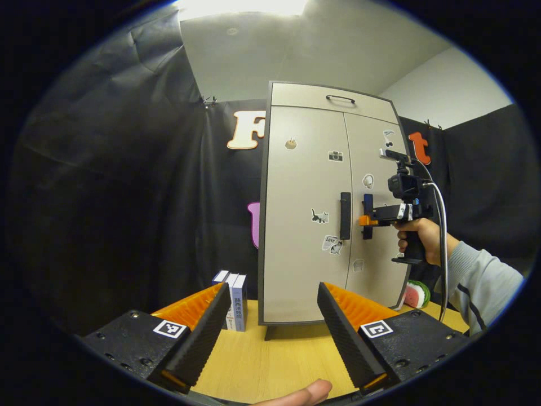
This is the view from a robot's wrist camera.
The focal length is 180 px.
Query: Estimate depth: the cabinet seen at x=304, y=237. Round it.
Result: 49 centimetres.
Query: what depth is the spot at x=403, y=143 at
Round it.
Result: 53 centimetres.
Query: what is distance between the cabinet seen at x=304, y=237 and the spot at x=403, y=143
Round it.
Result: 57 centimetres.
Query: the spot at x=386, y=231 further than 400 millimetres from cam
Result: Yes.
